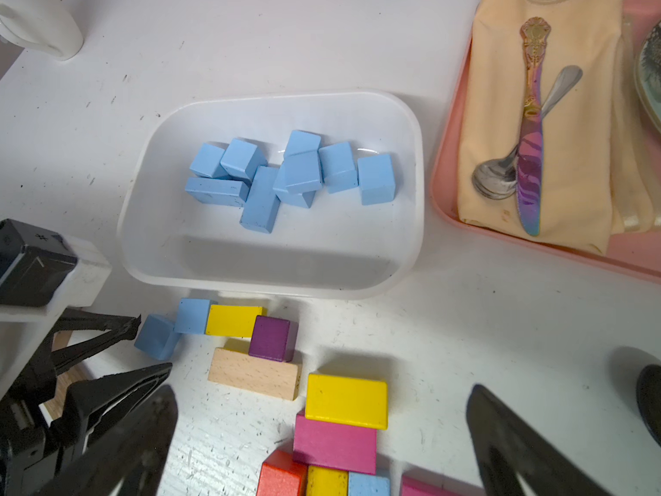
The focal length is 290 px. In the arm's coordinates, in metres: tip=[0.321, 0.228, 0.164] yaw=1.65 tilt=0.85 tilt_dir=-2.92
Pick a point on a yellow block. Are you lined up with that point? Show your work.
Yellow block: pixel (342, 400)
Spot straight below the gripper: (350, 378)
Gap right in the picture ≈ -0.006 m
Gap up in the picture ≈ -0.013 m
Picture right, in the arm's axes = (cos(yaw), sin(yaw)) = (cos(1.65), sin(1.65)) = (-0.079, 0.997)
Picture up, in the arm's axes = (-sin(yaw), cos(yaw)) = (-0.997, -0.079)
Move = gap right × picture right + gap up × picture up = -0.006 × (-0.079, 0.997) + (-0.013) × (-0.997, -0.079) = (0.013, -0.005) m
Goal = tip + move = (0.321, 0.228) + (0.013, -0.005) = (0.334, 0.223) m
Distance to move = √(0.013² + (-0.005)²) = 0.014 m
Lined up (within 0.02 m)? 0.014 < 0.02, so yes
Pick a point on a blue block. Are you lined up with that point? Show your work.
Blue block: pixel (377, 178)
Spot straight below the gripper: (350, 378)
Gap right in the picture ≈ 0.028 m
Gap up in the picture ≈ 0.148 m
Picture right, in the arm's axes = (cos(yaw), sin(yaw)) = (cos(1.65), sin(1.65)) = (-0.079, 0.997)
Picture up, in the arm's axes = (-sin(yaw), cos(yaw)) = (-0.997, -0.079)
Move = gap right × picture right + gap up × picture up = 0.028 × (-0.079, 0.997) + 0.148 × (-0.997, -0.079) = (-0.150, 0.016) m
Goal = tip + move = (0.321, 0.228) + (-0.150, 0.016) = (0.171, 0.244) m
Distance to move = √((-0.150)² + 0.016²) = 0.151 m
Lined up (within 0.02 m)? 0.151 ≥ 0.02, so no
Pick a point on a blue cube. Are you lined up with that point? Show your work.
Blue cube: pixel (339, 169)
Spot straight below the gripper: (350, 378)
Gap right in the picture ≈ -0.004 m
Gap up in the picture ≈ 0.160 m
Picture right, in the arm's axes = (cos(yaw), sin(yaw)) = (cos(1.65), sin(1.65)) = (-0.079, 0.997)
Picture up, in the arm's axes = (-sin(yaw), cos(yaw)) = (-0.997, -0.079)
Move = gap right × picture right + gap up × picture up = -0.004 × (-0.079, 0.997) + 0.160 × (-0.997, -0.079) = (-0.159, -0.017) m
Goal = tip + move = (0.321, 0.228) + (-0.159, -0.017) = (0.162, 0.211) m
Distance to move = √((-0.159)² + (-0.017)²) = 0.160 m
Lined up (within 0.02 m)? 0.160 ≥ 0.02, so no
